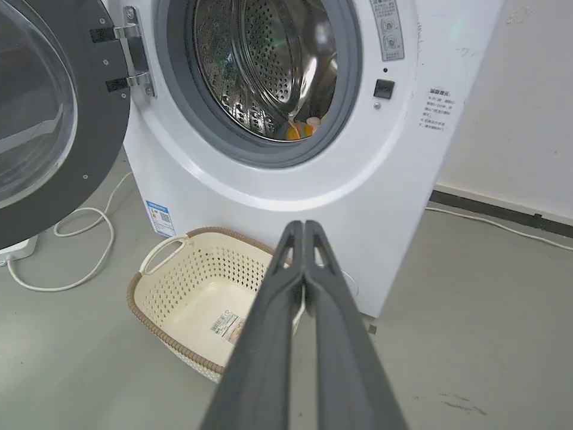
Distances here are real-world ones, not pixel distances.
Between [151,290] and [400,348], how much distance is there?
0.519 meters

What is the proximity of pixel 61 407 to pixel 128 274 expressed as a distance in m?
0.297

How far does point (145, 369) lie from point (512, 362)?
736 mm

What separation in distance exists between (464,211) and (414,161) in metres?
0.692

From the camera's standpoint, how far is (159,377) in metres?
0.552

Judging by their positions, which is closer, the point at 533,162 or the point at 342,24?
the point at 342,24

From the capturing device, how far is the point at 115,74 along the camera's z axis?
47.2 centimetres

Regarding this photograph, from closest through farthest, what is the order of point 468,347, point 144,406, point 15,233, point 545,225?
1. point 15,233
2. point 144,406
3. point 468,347
4. point 545,225

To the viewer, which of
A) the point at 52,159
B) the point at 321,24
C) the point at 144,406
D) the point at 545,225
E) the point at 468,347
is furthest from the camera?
the point at 545,225

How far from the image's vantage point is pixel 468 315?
65.9 cm

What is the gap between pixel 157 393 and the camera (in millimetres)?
531

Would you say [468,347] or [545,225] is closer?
[468,347]

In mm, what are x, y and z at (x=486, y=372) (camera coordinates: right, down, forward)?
(400, 317, 560)

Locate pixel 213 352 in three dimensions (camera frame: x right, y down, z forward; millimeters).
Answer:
(-144, 272, 584)

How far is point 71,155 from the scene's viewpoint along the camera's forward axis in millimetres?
466

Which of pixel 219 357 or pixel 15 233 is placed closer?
pixel 15 233

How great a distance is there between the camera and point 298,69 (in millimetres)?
777

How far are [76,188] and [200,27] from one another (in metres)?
0.352

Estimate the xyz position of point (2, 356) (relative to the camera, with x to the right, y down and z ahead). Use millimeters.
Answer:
(-570, 285, 574)

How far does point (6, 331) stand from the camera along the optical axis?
617mm

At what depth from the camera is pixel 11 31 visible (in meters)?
0.331

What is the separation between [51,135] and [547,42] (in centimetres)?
100.8

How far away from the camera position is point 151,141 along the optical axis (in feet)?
1.938
